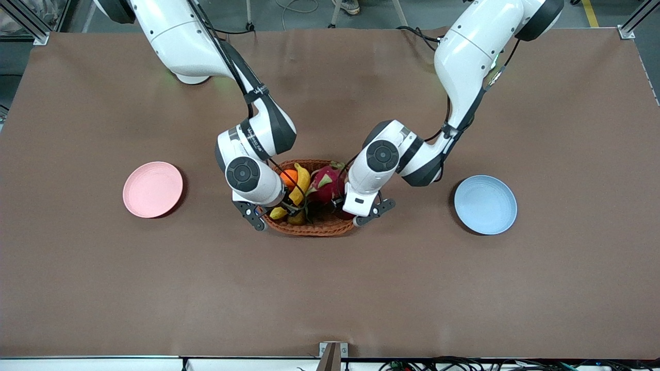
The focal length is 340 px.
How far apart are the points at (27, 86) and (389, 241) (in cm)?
146.6
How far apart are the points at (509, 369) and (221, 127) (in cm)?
118.2
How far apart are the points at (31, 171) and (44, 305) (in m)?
0.47
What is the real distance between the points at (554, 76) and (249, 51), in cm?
117.4
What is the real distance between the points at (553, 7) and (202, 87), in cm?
111.5
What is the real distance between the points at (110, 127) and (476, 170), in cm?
130.5
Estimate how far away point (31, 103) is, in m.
1.28
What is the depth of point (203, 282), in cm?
103.8
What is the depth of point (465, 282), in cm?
101.9
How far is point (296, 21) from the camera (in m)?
2.43
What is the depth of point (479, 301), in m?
1.00
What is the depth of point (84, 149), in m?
1.20
